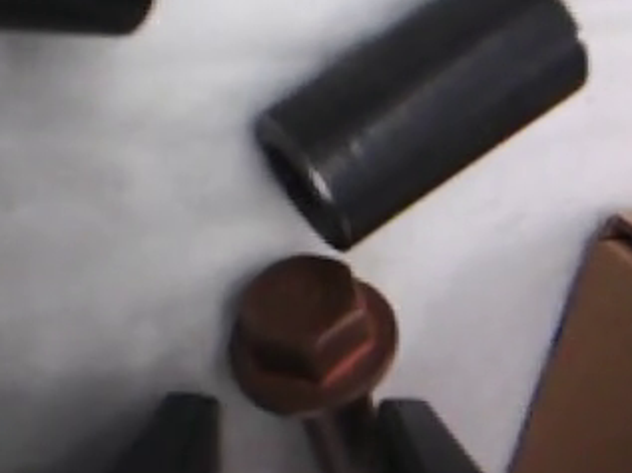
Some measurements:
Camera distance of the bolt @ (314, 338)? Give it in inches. 4.2in.
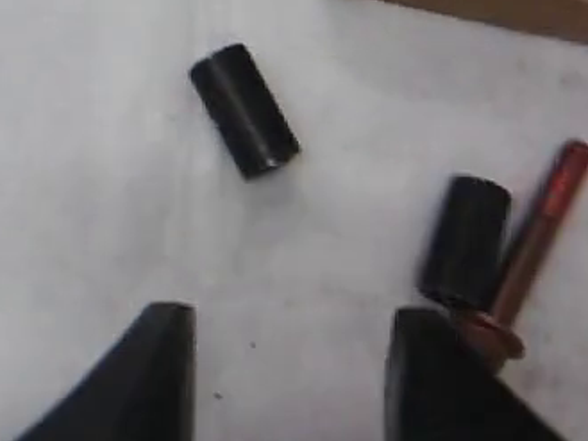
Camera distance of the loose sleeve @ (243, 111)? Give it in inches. 9.2in.
